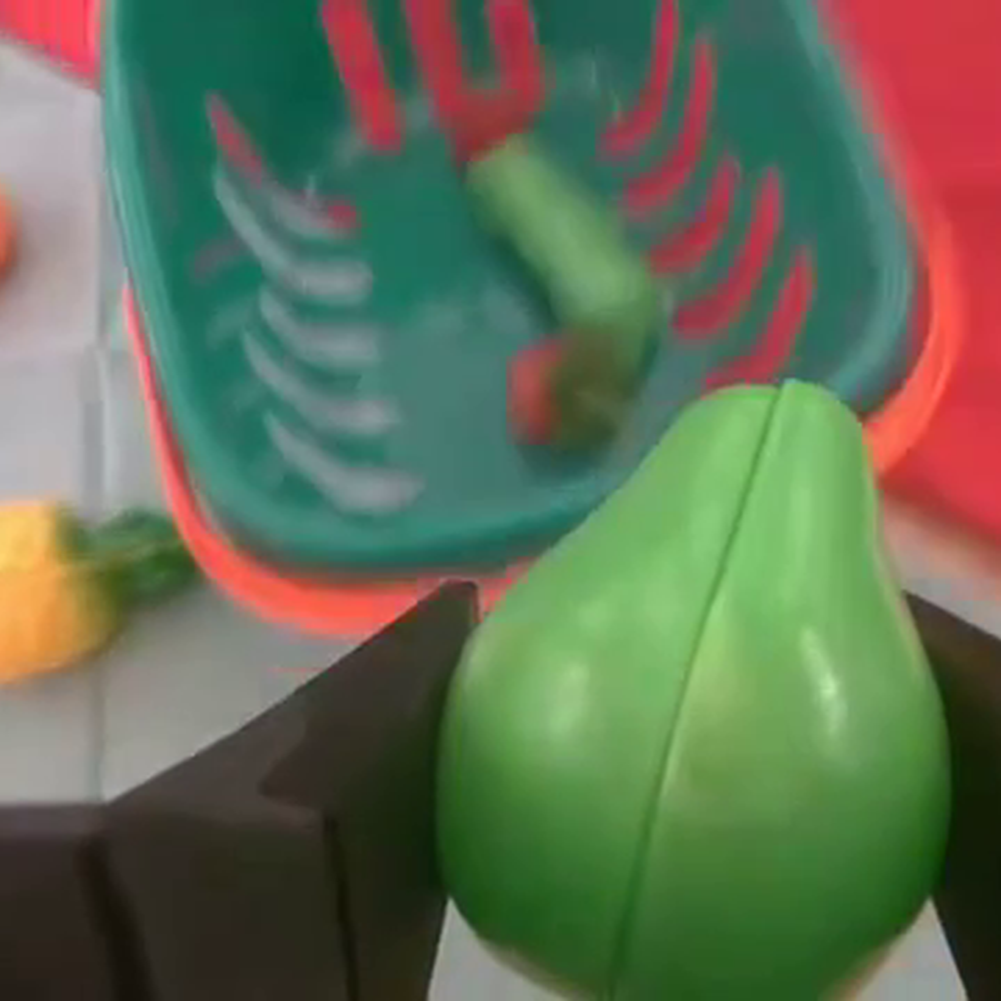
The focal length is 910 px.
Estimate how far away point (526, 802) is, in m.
0.077
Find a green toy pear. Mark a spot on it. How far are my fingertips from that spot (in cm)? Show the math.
Where the fingertips would meet: at (679, 649), depth ≈ 10.9 cm
Green toy pear: at (696, 738), depth ≈ 7.4 cm
Ahead = object depth − fingertip depth = 7.4 − 10.9 = -3.5 cm
Right of the fingertips ≈ -0.2 cm
Down from the fingertips ≈ 0.1 cm
Distance = √(ahead² + right² + down²) = √((-3.5)² + (-0.2)² + 0.1²) = 3.5 cm
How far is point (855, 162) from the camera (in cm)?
19.2
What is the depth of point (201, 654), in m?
0.261
